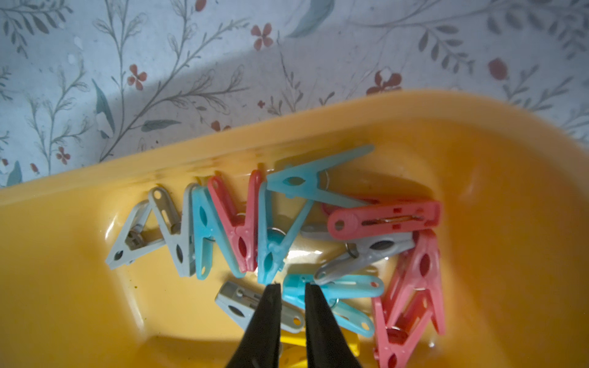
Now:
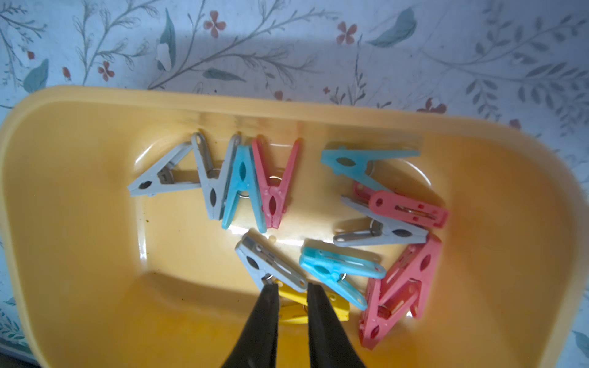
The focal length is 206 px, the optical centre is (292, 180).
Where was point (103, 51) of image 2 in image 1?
[55, 138]
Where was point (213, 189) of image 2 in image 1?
[178, 246]
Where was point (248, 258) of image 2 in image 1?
[230, 307]
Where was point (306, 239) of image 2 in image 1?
[288, 266]
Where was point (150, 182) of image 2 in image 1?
[122, 251]
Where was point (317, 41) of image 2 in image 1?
[235, 56]
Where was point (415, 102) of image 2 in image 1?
[362, 83]
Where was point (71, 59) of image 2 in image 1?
[34, 154]
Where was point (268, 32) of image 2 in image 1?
[186, 66]
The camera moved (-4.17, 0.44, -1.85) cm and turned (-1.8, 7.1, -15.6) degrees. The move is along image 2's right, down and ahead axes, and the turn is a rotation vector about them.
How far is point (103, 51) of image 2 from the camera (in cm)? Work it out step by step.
Same point in image 1: (55, 138)
Lens distortion: small, but non-square pixels can throw off triangulation
Estimated depth ≈ 14.6 cm
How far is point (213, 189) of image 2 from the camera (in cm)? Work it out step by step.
Same point in image 1: (178, 246)
Lens distortion: small
Corrected for the turn = (178, 246) rotated by (1.8, -7.1, 15.6) degrees = (129, 205)
Shift in x = 129 − 213 = -84 px
Pixels from centre = 129 − 292 = -163 px
Depth = (focal length × move right − pixels from centre × move ahead) ÷ shift = (206 × (-4.17) − (-163) × (-1.85)) ÷ (-84) = (-859.02 − 301.55) ÷ (-84) = -1160.57 ÷ (-84) = 13.8 cm
